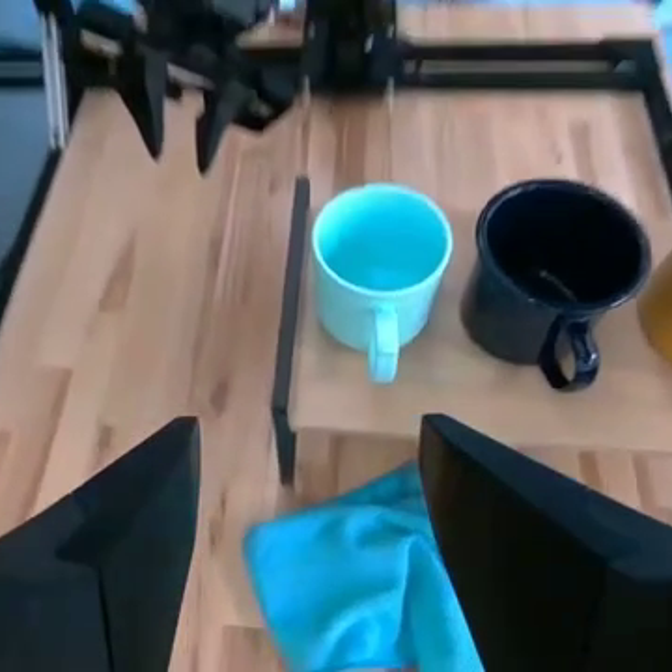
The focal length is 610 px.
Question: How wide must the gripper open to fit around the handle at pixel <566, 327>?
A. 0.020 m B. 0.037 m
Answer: B. 0.037 m

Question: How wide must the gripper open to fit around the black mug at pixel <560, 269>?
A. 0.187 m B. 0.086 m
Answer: B. 0.086 m

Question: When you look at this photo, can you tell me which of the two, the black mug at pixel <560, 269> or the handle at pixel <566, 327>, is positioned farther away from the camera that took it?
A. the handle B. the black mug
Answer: B. the black mug

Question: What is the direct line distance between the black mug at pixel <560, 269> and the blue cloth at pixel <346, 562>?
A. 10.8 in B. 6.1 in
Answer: A. 10.8 in

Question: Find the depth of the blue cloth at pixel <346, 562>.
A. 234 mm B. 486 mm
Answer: B. 486 mm

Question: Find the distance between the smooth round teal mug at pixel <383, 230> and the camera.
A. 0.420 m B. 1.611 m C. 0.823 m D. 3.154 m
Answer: A. 0.420 m

